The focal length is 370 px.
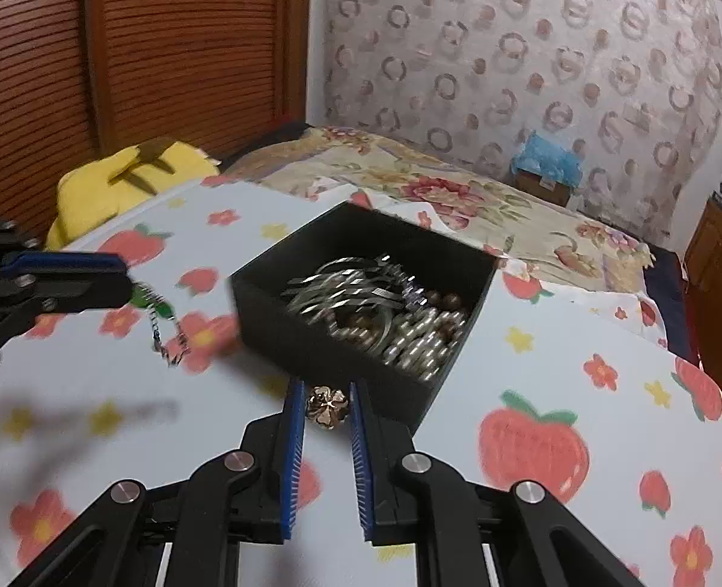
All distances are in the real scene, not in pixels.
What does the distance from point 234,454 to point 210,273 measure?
24.4 cm

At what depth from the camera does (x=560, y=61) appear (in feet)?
4.67

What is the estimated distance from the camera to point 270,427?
0.09 meters

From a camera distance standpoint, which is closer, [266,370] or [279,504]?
[279,504]

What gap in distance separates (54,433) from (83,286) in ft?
0.42

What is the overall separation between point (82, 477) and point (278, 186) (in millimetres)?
929

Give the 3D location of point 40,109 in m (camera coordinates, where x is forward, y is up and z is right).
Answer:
(0.520, 0.431, -0.712)

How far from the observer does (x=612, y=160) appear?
5.057 feet

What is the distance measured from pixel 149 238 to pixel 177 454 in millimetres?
245

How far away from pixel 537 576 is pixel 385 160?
4.455ft

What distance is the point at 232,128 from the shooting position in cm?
109.4

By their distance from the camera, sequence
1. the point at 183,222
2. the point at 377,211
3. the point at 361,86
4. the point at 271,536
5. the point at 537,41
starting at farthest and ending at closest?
the point at 361,86
the point at 537,41
the point at 183,222
the point at 377,211
the point at 271,536

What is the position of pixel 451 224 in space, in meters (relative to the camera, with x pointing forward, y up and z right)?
(1.008, 0.194, 0.257)

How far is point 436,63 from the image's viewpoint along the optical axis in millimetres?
1734

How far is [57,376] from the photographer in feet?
0.63

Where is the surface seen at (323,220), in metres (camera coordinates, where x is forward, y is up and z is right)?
(0.267, 0.054, -0.027)

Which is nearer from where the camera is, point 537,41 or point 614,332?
point 614,332

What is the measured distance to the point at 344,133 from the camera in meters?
1.38

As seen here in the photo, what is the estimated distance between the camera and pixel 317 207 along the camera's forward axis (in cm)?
39.5

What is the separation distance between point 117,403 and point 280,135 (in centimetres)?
123.0

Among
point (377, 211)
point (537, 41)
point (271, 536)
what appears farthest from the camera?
point (537, 41)

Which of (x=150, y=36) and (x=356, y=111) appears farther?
(x=356, y=111)

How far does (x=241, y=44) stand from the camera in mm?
953
